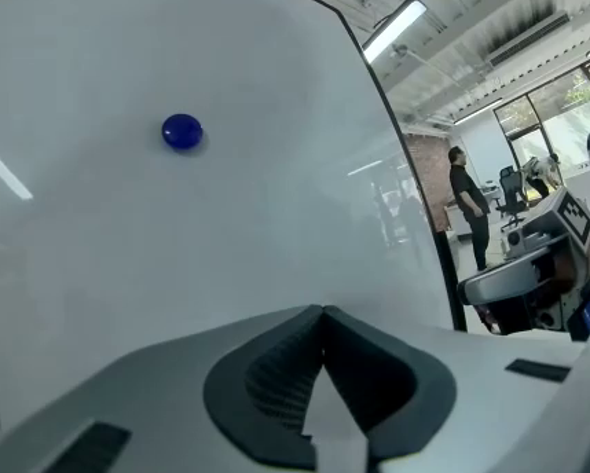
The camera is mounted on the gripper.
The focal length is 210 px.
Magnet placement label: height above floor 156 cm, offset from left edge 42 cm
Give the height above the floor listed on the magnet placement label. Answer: The listed height above the floor is 156 cm.
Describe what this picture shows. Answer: A robot gripper's black fingers point toward a glossy whiteboard with a round blue magnet on it, while people and office furniture are visible in a bright room on the right.
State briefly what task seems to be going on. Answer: The gripper seems to be approaching the whiteboard to take off the round blue magnet.
Give me the range from the camera to the blue magnet at (182,134). Report lengths in cm. A rough figure will do. Answer: 14 centimetres
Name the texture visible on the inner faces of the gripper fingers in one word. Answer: Ridged
